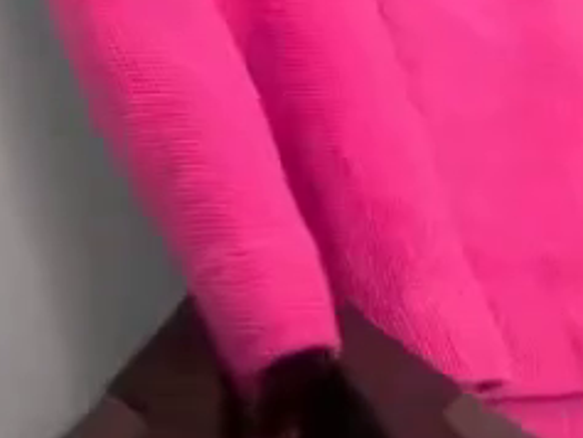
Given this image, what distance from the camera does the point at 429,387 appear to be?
0.078 metres

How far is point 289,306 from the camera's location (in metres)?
0.090

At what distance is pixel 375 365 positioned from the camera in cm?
8.2

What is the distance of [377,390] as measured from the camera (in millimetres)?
77

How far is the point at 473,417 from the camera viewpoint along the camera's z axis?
7.3cm
